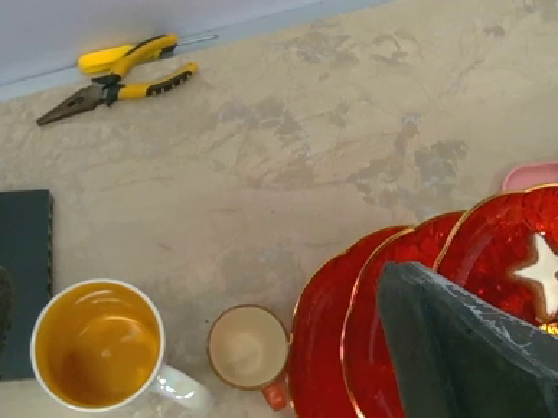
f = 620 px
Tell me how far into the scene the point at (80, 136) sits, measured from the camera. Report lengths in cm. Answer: About 58.1 centimeters.
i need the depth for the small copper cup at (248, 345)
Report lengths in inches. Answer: About 20.8 inches.
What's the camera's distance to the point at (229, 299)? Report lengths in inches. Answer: About 21.7 inches.
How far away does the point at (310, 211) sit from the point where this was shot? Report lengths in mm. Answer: About 590 millimeters.
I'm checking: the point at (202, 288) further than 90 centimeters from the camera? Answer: Nope.
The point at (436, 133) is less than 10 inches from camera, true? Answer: Nope.
